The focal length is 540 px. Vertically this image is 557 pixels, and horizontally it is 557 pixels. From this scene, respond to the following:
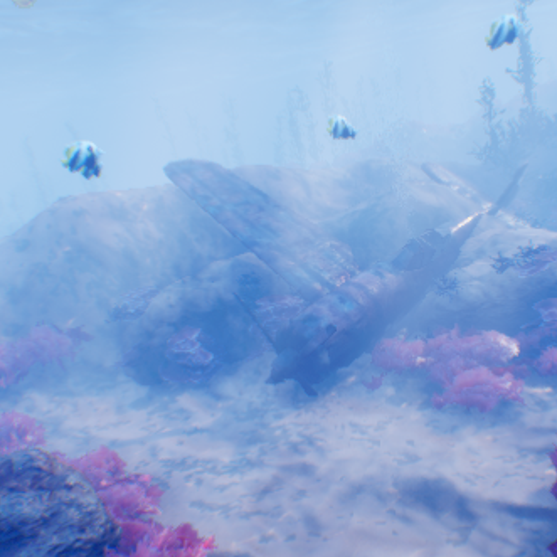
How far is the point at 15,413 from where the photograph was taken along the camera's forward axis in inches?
412

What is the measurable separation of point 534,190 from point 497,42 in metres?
9.26

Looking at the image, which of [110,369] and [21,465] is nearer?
[21,465]

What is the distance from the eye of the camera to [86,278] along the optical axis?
15.0 meters

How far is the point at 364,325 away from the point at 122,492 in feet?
17.9

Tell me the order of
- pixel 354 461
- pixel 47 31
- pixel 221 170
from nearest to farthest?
1. pixel 354 461
2. pixel 221 170
3. pixel 47 31

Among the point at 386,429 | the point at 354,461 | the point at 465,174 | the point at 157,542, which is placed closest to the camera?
the point at 157,542

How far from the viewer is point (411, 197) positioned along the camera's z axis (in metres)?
14.9

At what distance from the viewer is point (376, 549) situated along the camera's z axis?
19.2 feet

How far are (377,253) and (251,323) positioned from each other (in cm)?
383

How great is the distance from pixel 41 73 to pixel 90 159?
4839 cm

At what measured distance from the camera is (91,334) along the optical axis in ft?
46.0

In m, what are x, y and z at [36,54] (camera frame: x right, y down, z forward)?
(-17.37, -16.68, 43.61)

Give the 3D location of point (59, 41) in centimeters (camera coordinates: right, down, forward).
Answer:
(-1454, -1642, 4020)

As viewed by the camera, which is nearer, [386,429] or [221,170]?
[386,429]

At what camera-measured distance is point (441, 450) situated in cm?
789

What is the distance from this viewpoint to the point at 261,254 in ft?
43.6

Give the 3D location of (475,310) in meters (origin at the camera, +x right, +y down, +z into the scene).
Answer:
(4.53, 0.72, 11.69)

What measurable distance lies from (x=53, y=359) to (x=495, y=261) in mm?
10194

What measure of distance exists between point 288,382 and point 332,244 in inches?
176

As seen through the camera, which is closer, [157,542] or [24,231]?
[157,542]

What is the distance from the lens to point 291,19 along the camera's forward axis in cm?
4382

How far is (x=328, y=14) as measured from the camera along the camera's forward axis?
144 feet
